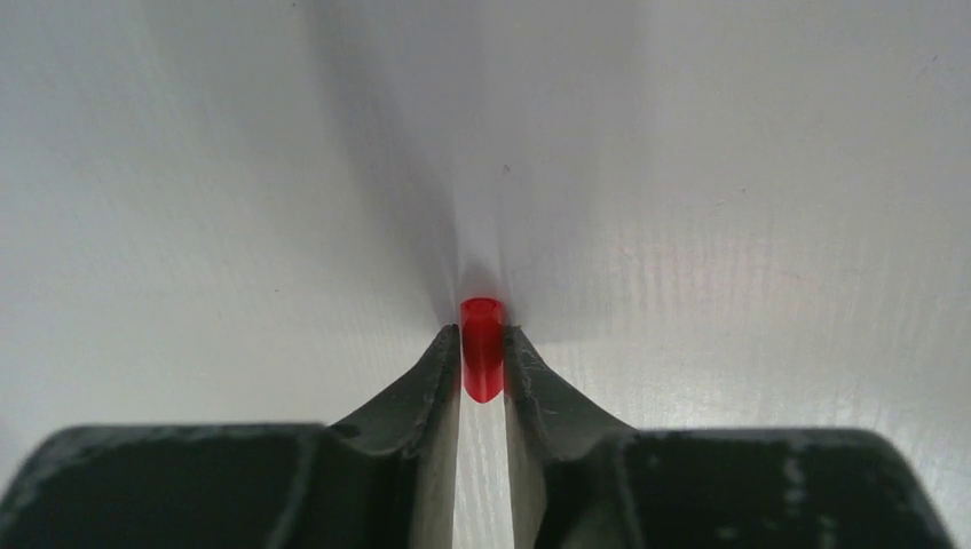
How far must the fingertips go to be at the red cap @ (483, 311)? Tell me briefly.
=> The straight-line distance between the gripper tips and the red cap @ (483, 311) is 1.4 cm.
